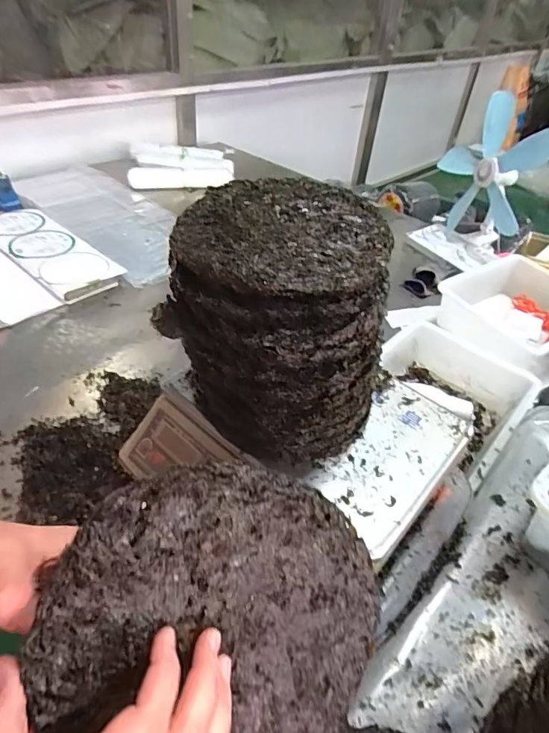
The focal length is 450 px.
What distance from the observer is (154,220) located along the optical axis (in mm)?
1455

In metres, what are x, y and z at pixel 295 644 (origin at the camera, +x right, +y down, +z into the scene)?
(0.013, 0.177, 0.288)

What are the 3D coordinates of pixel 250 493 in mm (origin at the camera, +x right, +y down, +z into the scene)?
(-15, 80, 286)

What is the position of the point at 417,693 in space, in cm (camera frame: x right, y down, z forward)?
(14.0, 32.0, 44.4)

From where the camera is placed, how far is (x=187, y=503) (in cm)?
27.4

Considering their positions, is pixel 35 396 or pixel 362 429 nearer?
pixel 362 429

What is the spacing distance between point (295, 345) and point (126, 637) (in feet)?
0.78

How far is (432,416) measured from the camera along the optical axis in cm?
56.6

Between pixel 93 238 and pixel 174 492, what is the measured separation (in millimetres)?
1335

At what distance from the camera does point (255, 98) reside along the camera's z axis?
253.9 cm

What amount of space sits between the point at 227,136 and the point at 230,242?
2.11 m

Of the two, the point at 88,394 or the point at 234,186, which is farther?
the point at 88,394

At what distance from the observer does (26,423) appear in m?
0.83

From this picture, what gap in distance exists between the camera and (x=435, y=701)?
440mm

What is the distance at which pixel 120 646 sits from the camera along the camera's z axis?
0.848ft

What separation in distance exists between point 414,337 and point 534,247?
0.67 metres

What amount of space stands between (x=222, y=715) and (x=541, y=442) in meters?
0.63

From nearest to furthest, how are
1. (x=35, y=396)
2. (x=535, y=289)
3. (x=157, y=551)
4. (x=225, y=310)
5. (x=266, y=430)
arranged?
(x=157, y=551) < (x=225, y=310) < (x=266, y=430) < (x=35, y=396) < (x=535, y=289)

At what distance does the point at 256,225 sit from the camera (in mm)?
441

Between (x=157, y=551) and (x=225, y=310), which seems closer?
(x=157, y=551)

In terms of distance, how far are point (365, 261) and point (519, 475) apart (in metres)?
0.44

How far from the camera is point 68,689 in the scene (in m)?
0.25

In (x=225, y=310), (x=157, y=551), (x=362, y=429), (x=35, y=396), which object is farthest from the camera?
(x=35, y=396)
